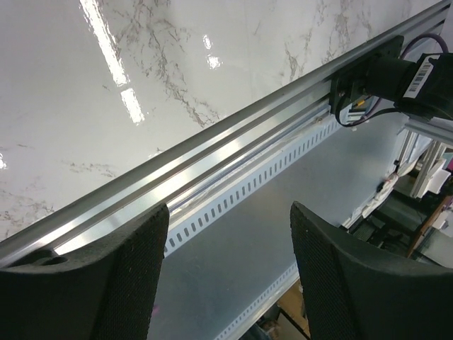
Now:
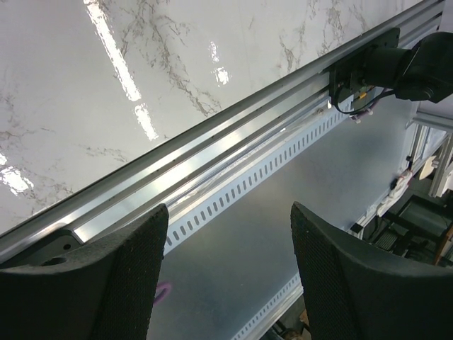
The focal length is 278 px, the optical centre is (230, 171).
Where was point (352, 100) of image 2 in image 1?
[350, 108]
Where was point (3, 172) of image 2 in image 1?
out of view
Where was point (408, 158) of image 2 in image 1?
[395, 162]
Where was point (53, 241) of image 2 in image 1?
[31, 264]
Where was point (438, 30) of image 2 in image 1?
[439, 38]
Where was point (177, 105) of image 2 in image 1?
[172, 117]
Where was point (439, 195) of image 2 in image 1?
[420, 196]
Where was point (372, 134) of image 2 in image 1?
[365, 141]
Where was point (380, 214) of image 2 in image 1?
[364, 216]
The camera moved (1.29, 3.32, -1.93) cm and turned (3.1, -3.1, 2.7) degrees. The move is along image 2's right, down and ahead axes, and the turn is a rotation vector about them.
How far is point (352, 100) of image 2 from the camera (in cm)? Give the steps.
Match in image 1: (350, 108)
Lens distortion: small
With the camera's turn undone = (350, 108) rotated by (-3.1, 3.1, -2.7) degrees = (364, 116)
Shift in y = 116 − 100 = 16 px
Pixels from centre = 116 − 171 = -55 px
Depth = (focal length × move down − pixels from centre × move ahead) / shift = (278 × 3.32 − (-55) × (-1.93)) / 16 = (922.96 − 106.15) / 16 = 816.81 / 16 = 51.1 cm
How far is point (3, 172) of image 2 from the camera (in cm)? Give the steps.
Match in image 1: out of view, so can't triangulate
Depth by eye ≈ 21.5 cm
